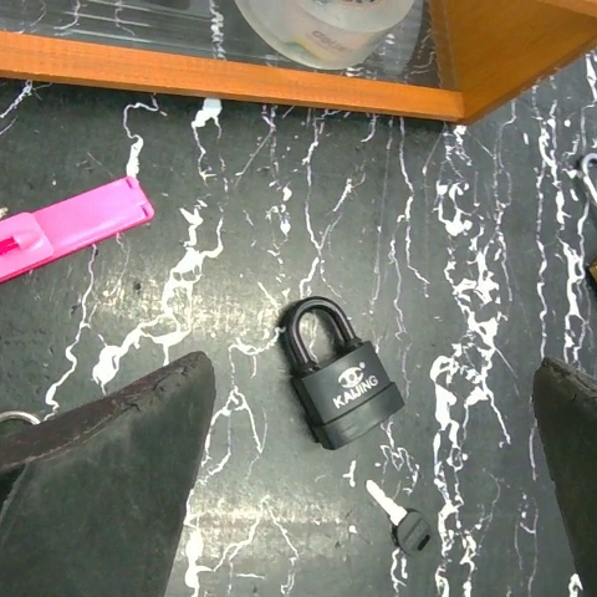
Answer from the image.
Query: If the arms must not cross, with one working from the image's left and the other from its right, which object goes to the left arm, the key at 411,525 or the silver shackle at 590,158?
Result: the key
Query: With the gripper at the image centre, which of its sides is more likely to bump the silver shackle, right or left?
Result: right
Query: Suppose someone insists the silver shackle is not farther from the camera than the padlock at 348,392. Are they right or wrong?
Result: wrong
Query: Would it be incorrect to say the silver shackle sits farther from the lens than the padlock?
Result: no
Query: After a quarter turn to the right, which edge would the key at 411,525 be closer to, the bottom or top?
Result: bottom
